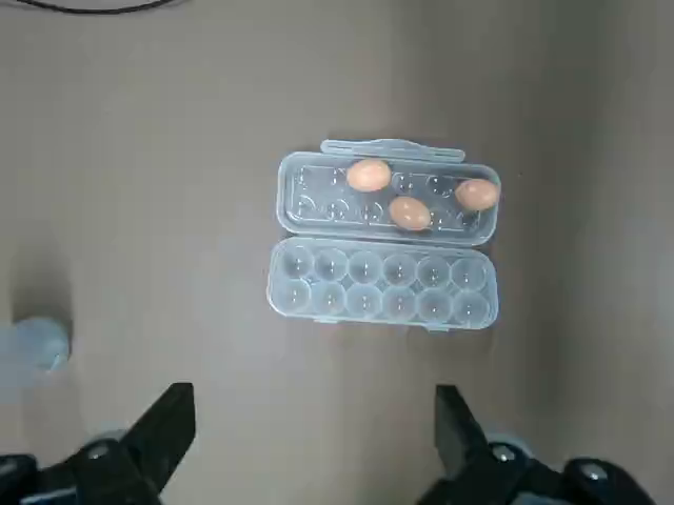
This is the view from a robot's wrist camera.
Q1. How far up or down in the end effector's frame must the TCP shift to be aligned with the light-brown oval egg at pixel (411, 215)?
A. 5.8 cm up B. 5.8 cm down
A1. A. 5.8 cm up

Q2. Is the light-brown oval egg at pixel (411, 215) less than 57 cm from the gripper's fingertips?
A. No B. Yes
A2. B. Yes

